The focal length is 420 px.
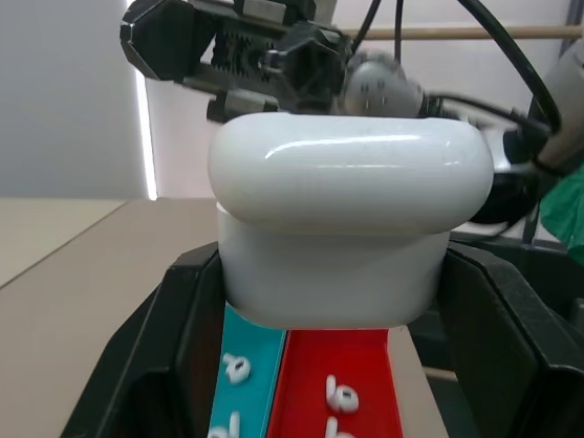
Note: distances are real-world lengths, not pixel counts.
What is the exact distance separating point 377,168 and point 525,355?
0.04 m

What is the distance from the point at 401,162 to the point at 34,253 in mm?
520

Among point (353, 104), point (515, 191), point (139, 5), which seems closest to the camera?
point (139, 5)

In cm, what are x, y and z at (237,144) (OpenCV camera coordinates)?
(-1.0, -1.3, 7.3)

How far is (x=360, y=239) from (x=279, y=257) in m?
0.02

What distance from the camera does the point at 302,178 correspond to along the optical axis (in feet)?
0.23

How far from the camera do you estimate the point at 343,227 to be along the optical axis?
7.6 centimetres

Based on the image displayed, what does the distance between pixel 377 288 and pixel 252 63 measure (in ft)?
0.42

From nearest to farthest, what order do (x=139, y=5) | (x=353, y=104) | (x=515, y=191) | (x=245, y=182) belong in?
(x=245, y=182) → (x=139, y=5) → (x=353, y=104) → (x=515, y=191)

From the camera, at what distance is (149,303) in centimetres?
7.1

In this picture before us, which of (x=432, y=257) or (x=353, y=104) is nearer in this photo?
(x=432, y=257)

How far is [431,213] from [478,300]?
1.9 centimetres

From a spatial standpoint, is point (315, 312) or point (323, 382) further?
point (323, 382)

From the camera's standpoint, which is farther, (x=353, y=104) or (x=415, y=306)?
(x=353, y=104)

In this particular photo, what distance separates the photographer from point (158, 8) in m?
0.15

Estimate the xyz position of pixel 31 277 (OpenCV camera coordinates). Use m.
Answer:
(-0.269, 0.060, 0.419)

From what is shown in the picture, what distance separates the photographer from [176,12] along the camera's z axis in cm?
16.0

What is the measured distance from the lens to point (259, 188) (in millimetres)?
72

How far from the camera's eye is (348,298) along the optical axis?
90mm

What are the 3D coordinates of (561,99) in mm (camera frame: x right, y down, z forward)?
(182, -81, 278)

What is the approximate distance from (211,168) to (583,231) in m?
0.97

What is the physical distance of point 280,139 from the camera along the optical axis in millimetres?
72

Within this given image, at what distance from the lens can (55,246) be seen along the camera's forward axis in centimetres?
50.0
